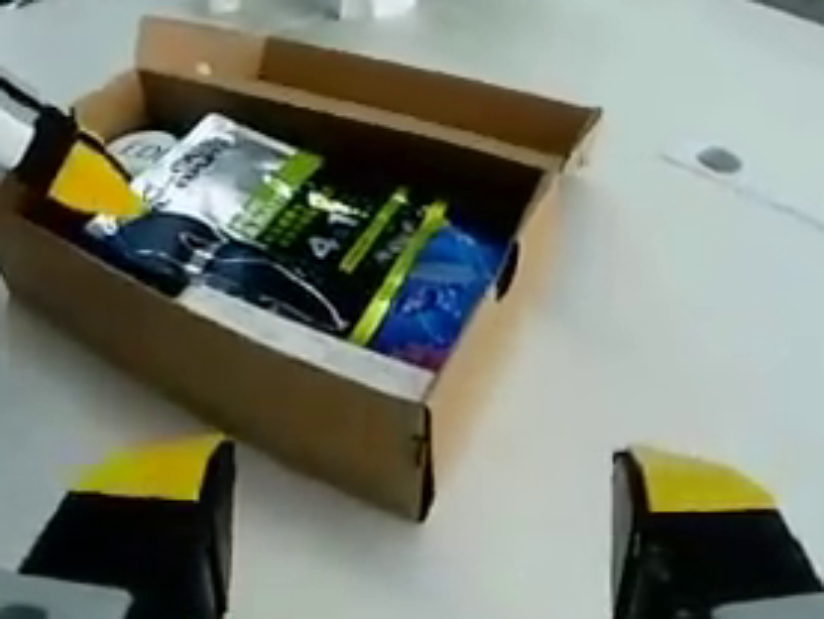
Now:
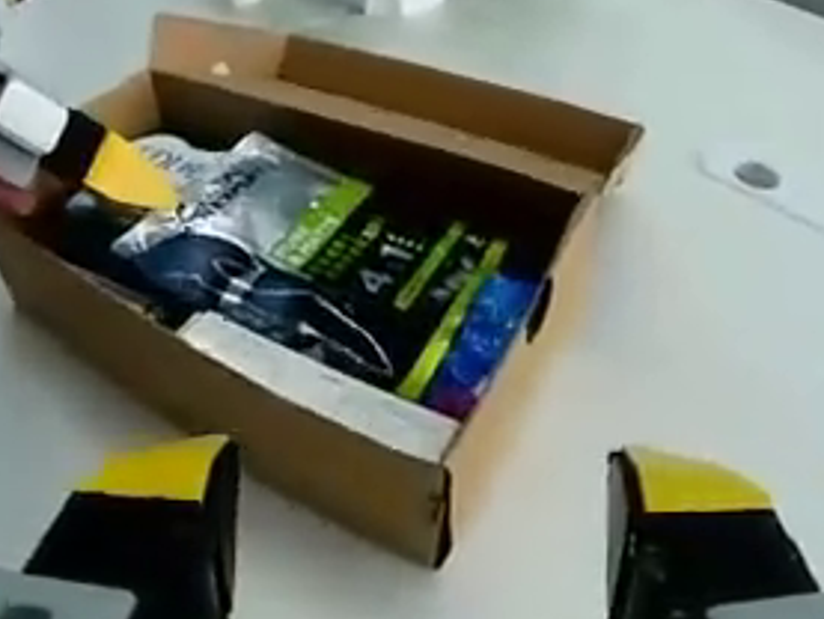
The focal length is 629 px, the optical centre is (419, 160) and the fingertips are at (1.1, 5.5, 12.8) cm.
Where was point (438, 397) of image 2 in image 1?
[413, 352]
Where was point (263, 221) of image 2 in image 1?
[222, 197]
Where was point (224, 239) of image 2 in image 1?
[188, 215]
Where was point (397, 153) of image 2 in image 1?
[369, 137]
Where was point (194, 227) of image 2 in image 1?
[160, 206]
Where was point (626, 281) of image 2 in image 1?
[588, 257]
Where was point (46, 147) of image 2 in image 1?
[12, 161]
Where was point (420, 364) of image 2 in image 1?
[365, 319]
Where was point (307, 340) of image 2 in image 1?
[266, 303]
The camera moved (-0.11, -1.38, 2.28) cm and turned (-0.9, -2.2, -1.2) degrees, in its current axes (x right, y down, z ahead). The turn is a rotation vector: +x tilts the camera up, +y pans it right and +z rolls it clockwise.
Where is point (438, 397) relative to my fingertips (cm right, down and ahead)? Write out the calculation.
Same point in image 1: (413, 352)
Lens distortion: small
With the camera's turn undone = (413, 352) rotated by (0.9, 2.2, 1.2) degrees = (433, 341)
Disparity in y = 341 - 397 = -56 px
Pixels from centre = 341 - 160 = 181 px
Depth = (focal length * move down - pixels from centre * move ahead) / disparity = (629 * (-1.38) - 181 * 2.28) / (-56) = (-868.02 - 412.68) / (-56) = -1280.7 / (-56) = 22.9 cm
Right of the camera: about 0.8 cm
Down from the camera: about 9.1 cm
Offset = (right, down, depth) - fingertips = (0.8, 9.1, 22.9) - (1.1, 5.5, 12.8) = (-0.3, 3.6, 10.1) cm
Would the fingertips close on that exact spot? no
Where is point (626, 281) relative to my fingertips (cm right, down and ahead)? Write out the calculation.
Same point in image 1: (588, 257)
Lens distortion: too large to triangulate
Estimated depth: about 35.4 cm
Right of the camera: about 12.3 cm
Down from the camera: about 7.2 cm
Offset = (right, down, depth) - fingertips = (12.3, 7.2, 35.4) - (1.1, 5.5, 12.8) = (11.2, 1.7, 22.6) cm
Would the fingertips close on that exact spot? no
